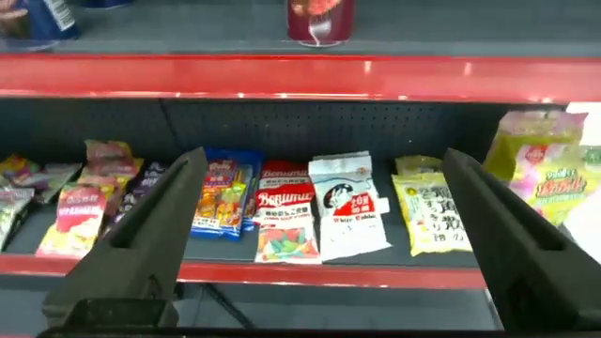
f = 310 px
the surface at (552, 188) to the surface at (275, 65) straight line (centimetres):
56
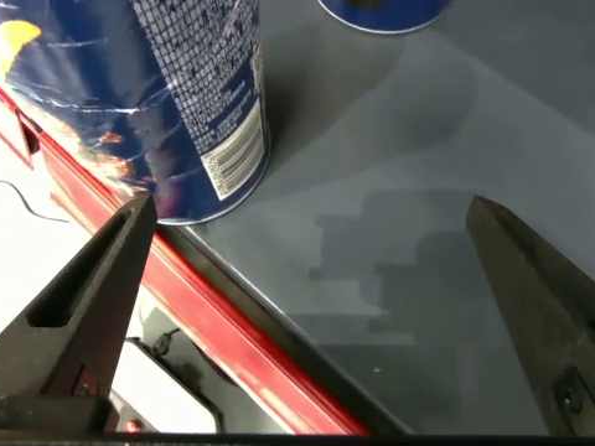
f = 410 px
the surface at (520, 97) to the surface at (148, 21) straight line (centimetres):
15
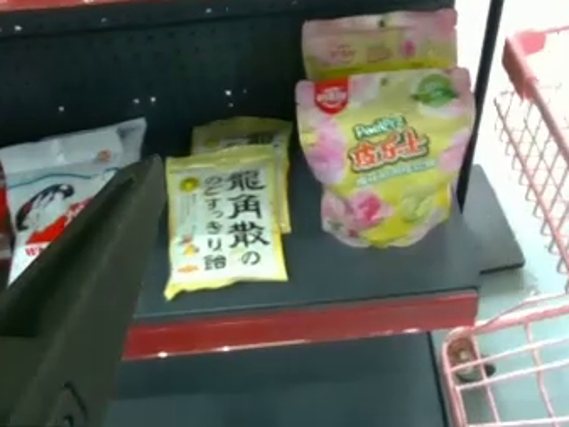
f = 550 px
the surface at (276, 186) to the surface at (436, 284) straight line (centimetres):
22
